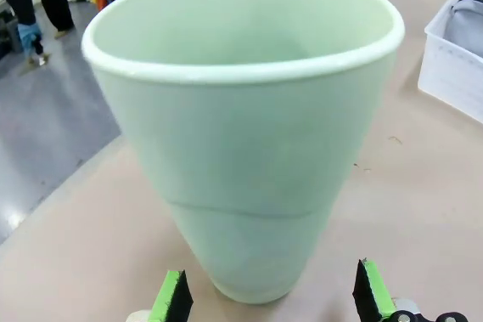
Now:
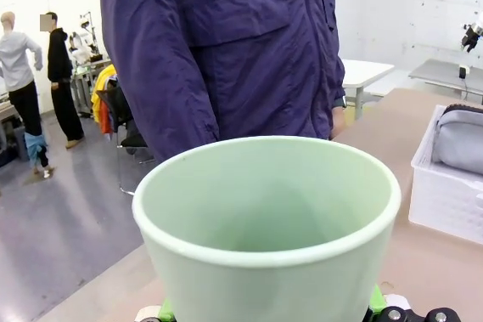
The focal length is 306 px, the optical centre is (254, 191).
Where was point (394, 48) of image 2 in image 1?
out of view
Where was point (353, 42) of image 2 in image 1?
out of view
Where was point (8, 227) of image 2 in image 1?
[5, 120]
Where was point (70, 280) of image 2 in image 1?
[68, 162]
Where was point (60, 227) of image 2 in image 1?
[57, 111]
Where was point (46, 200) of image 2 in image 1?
[41, 87]
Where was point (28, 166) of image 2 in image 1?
[22, 57]
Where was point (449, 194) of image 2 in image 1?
[460, 67]
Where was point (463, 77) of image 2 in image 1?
out of view
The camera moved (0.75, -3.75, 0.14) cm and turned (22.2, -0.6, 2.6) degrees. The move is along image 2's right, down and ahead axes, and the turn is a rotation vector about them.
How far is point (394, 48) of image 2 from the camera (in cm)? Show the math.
Match in image 1: out of view, so can't triangulate
Depth by eye ≈ 280.3 cm
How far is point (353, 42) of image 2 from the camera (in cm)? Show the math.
Match in image 1: out of view, so can't triangulate
Depth by eye ≈ 304.0 cm
